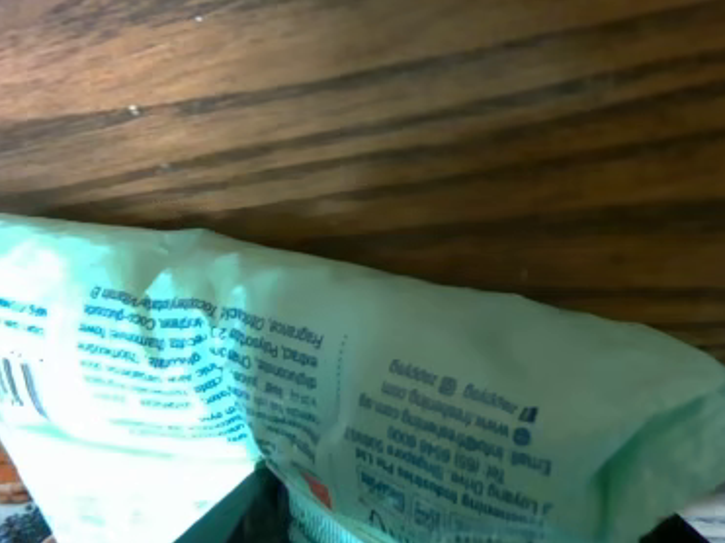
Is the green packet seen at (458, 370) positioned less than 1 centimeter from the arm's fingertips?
no
